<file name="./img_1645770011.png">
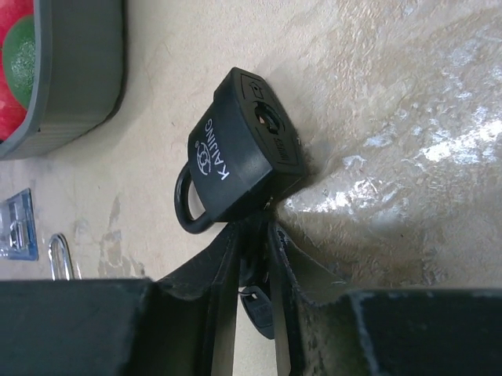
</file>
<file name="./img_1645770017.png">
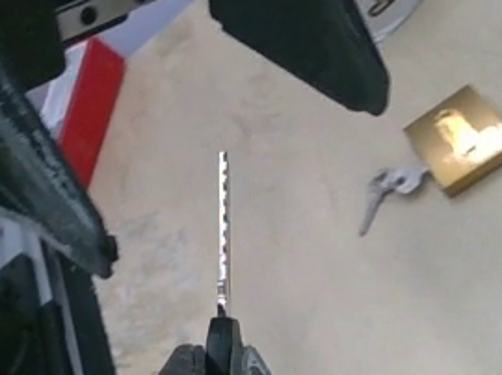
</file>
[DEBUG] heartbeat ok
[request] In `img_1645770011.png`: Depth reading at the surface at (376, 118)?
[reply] The camera depth at the surface at (376, 118) is 12 centimeters.
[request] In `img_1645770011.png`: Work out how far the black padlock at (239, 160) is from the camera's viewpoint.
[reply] Along the camera's viewing axis, the black padlock at (239, 160) is 12 centimeters out.
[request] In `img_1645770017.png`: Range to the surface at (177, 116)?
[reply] The distance from the camera to the surface at (177, 116) is 62 centimeters.
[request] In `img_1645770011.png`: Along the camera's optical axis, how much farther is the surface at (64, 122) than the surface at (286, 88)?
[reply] Along the optical axis, the surface at (64, 122) lies beyond the surface at (286, 88) by 8 centimeters.
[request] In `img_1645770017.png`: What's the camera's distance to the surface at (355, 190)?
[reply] The range from the camera to the surface at (355, 190) is 45 centimeters.
